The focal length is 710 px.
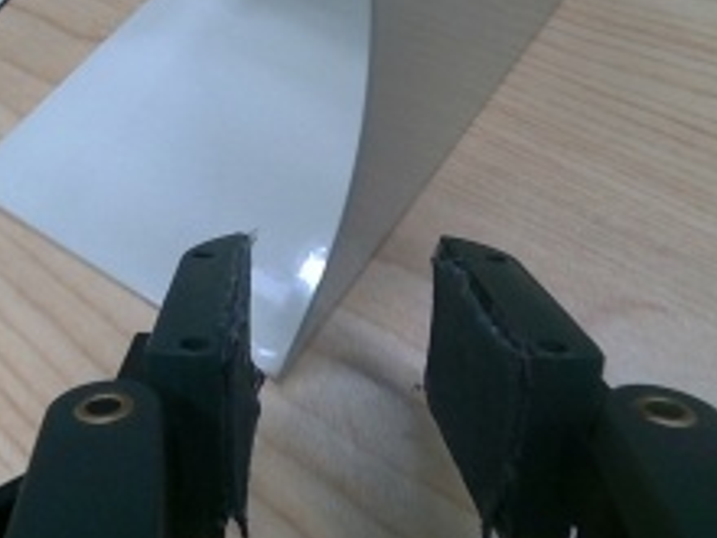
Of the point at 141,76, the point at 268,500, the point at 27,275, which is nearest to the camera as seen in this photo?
the point at 268,500

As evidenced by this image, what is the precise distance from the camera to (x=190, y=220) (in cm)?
13.9

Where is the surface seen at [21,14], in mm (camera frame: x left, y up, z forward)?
(87, 66, 174)

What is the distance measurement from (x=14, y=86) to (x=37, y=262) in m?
0.052

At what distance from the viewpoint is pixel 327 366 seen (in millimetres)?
123

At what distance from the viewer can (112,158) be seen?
0.485 ft

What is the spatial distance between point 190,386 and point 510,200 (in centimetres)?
8.6

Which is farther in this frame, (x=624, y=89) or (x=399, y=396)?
(x=624, y=89)

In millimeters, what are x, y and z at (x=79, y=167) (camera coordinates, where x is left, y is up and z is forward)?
(60, 22, 147)

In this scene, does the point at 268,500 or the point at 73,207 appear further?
the point at 73,207

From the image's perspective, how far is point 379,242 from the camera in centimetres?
13.2

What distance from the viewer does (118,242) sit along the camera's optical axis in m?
0.137

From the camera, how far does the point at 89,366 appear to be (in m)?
0.124

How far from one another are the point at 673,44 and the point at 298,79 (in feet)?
0.262

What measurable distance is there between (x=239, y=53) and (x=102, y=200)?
48 millimetres

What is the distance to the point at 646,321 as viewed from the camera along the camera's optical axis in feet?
0.409

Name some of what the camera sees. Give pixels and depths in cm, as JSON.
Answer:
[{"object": "foot plates", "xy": [200, 128], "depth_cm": 15.1}]

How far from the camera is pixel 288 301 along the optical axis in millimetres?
129
